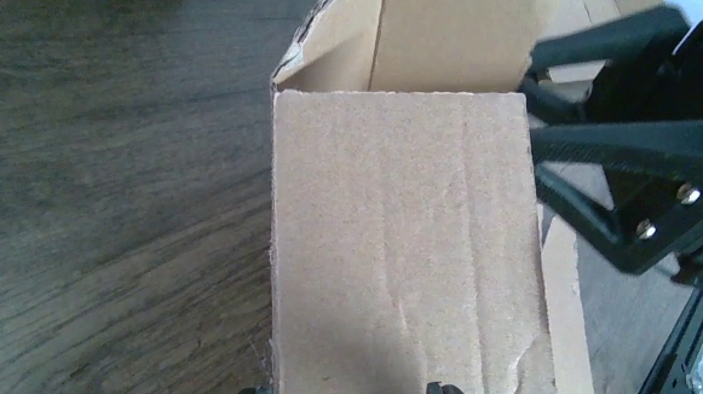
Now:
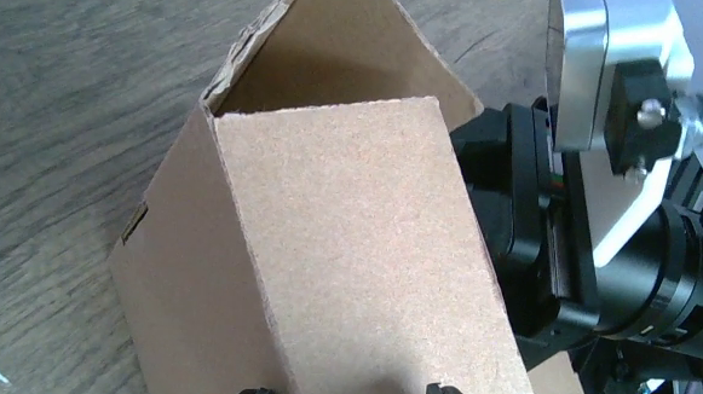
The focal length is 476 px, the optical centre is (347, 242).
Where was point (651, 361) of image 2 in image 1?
out of view
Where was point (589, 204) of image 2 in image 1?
out of view
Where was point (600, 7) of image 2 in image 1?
out of view
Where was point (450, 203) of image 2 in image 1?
moved
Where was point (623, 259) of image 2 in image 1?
out of view
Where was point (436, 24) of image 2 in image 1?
hidden
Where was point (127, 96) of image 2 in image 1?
hidden
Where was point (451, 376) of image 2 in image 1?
moved
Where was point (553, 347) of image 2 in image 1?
moved
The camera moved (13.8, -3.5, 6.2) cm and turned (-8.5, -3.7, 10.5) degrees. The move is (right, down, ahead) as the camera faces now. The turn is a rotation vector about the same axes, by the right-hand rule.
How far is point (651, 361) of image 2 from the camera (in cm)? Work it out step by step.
Match in image 1: out of view, so can't triangulate
Depth by eye ≈ 39.1 cm
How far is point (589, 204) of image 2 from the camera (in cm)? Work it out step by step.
Match in image 1: out of view, so can't triangulate
Depth by eye ≈ 15.1 cm
